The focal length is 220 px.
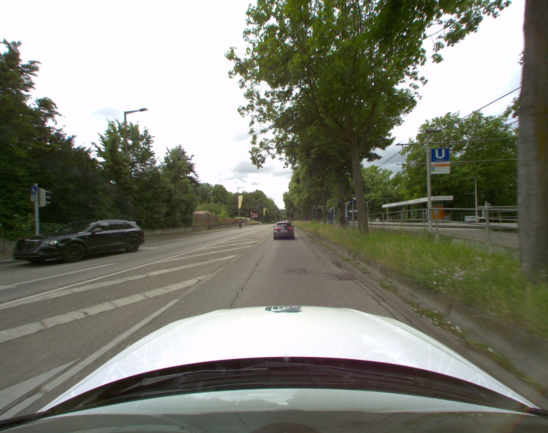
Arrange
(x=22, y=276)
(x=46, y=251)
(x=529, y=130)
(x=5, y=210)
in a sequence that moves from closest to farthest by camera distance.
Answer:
(x=529, y=130) → (x=22, y=276) → (x=46, y=251) → (x=5, y=210)

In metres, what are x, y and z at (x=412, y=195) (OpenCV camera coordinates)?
(23.89, -3.52, 37.86)

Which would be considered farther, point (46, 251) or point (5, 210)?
point (5, 210)

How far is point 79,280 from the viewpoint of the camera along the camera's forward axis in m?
5.82

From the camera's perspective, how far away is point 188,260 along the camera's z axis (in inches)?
345

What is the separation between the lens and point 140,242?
12.9m

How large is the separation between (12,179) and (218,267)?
1231 cm

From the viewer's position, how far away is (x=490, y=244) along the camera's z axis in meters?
4.40

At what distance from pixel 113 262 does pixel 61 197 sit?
8.99 m

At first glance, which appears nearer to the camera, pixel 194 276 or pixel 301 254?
pixel 194 276

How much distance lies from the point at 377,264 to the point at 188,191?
27573mm

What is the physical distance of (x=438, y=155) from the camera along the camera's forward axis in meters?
8.77

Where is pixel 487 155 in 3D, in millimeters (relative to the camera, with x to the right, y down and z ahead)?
(23408, -6580, 23929)

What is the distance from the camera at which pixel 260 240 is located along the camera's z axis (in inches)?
688

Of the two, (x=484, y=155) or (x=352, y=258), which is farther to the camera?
(x=484, y=155)

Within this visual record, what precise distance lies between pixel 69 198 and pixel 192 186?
18.4m

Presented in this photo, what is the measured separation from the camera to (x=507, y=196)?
28502 mm

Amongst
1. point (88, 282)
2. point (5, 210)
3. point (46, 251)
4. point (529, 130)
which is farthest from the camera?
point (5, 210)

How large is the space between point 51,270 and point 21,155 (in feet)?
23.2

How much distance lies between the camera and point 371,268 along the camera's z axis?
6.12m

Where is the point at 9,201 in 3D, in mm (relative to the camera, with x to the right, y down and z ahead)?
(-12943, -703, 11328)

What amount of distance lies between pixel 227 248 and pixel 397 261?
9.38m

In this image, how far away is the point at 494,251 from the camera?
444 cm
